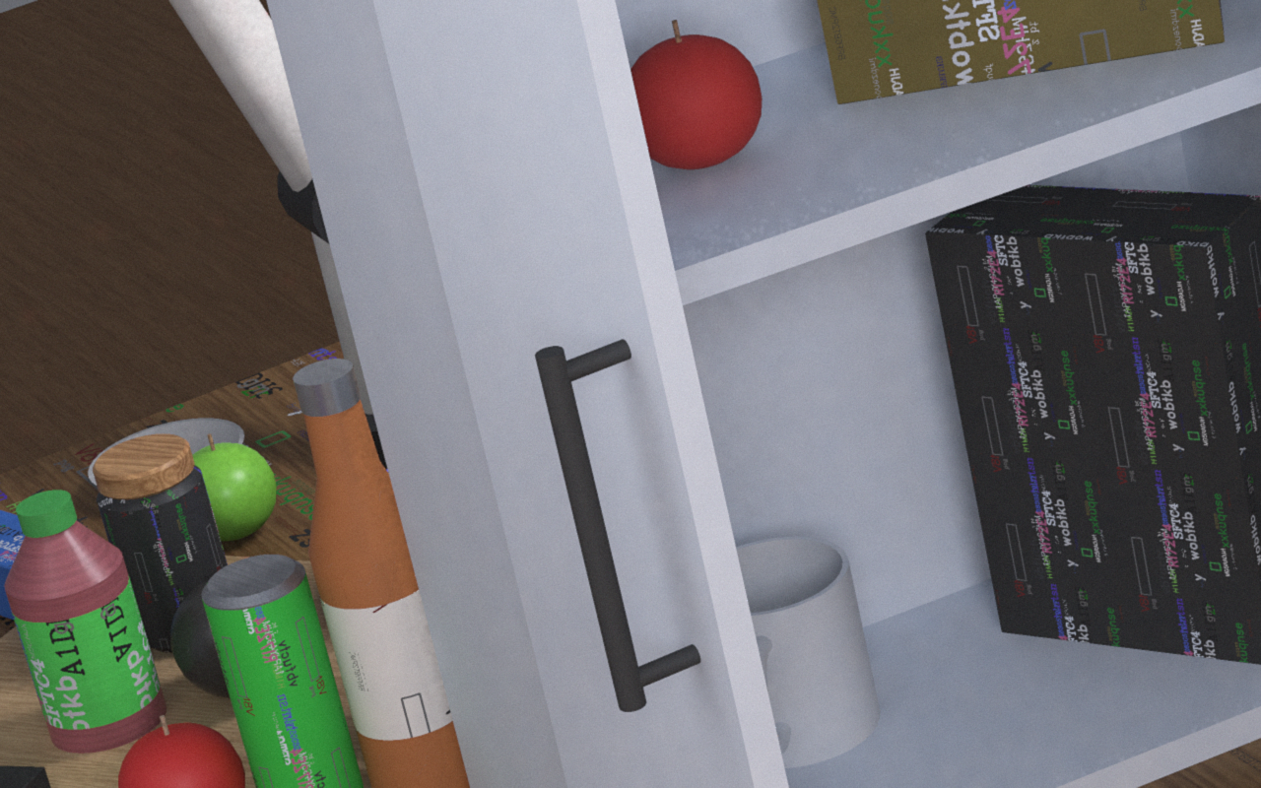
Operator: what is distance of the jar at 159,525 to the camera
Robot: 7.0 ft
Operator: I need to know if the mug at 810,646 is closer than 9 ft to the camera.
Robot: yes
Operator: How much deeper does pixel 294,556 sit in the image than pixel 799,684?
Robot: 1.3 ft
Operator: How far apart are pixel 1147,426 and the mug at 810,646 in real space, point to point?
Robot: 0.6 ft
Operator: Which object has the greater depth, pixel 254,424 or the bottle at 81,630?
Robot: pixel 254,424
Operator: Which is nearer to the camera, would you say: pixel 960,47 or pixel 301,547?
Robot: pixel 960,47
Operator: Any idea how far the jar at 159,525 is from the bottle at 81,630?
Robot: 0.3 ft
